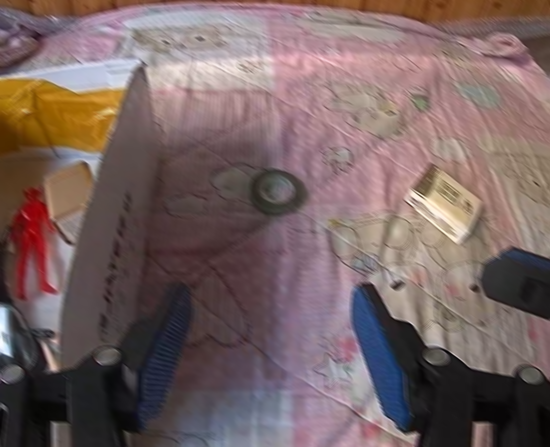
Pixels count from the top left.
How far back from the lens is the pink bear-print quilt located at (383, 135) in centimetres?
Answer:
38.5
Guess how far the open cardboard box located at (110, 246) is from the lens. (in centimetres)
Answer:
19.3
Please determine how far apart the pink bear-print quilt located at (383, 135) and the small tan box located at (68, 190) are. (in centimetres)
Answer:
34.3
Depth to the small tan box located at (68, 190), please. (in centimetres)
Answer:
25.5
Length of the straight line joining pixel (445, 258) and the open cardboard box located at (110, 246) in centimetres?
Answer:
29.2
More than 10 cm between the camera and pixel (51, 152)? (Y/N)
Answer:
Y
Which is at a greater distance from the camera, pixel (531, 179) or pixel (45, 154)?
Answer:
pixel (531, 179)
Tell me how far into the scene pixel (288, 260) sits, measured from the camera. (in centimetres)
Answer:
29.4
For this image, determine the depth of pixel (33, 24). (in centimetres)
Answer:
44.0
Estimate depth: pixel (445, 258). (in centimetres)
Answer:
30.7
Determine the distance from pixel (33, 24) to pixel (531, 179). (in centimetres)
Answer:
87.5
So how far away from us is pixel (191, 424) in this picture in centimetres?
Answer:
21.6
